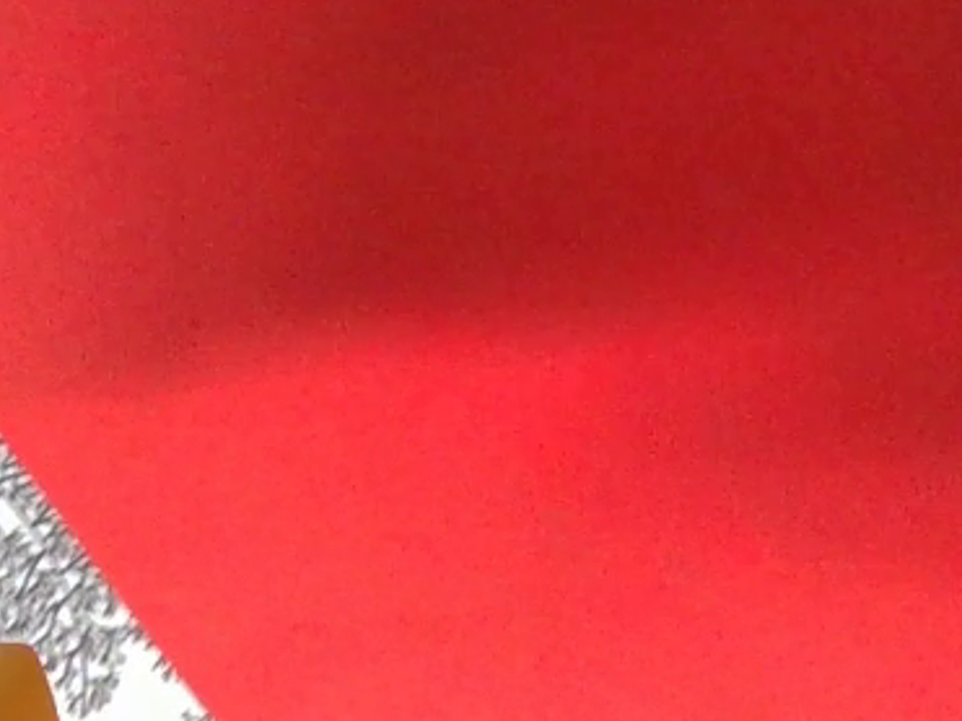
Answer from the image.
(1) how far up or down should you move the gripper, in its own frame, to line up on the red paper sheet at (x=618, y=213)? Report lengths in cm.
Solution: 2.8cm up.
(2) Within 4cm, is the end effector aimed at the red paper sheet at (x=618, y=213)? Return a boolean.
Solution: true
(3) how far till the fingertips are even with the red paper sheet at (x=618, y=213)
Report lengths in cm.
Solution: 5.0cm forward.
